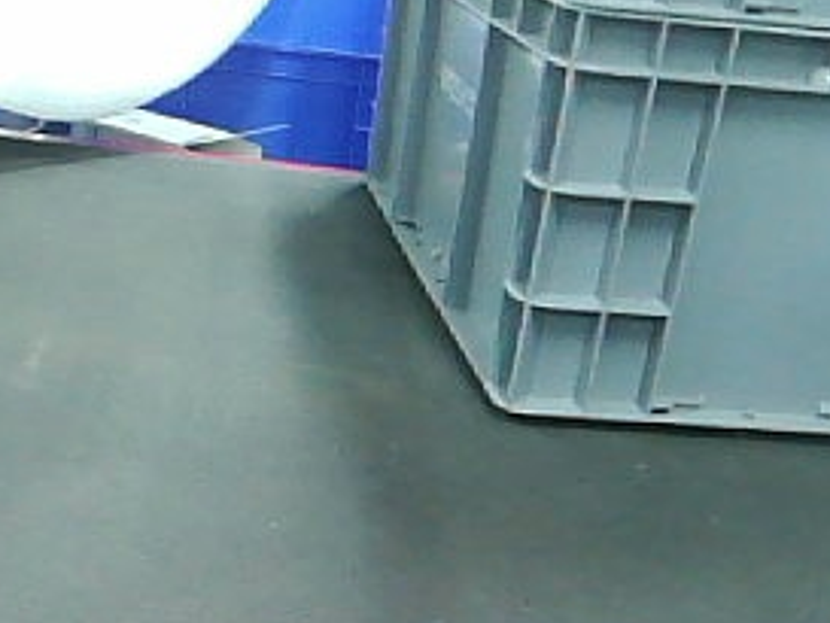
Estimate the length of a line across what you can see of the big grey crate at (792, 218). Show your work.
True size ≈ 21.6 cm
Opposite edges: (757, 428), (824, 36)
Size in the image = sqrt((824 - 757)^2 + (428 - 36)^2) = 398 px
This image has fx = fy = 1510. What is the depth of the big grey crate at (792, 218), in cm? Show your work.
Depth = focal length * true size / size in the image = 1510 * 21.6 / 398 = 81.9 cm
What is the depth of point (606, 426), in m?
0.875
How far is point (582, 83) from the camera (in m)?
0.797
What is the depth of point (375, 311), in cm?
102.3
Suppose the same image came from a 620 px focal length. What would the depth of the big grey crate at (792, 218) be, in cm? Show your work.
Depth = focal length * true size / size in the image = 620 * 21.6 / 398 = 33.6 cm
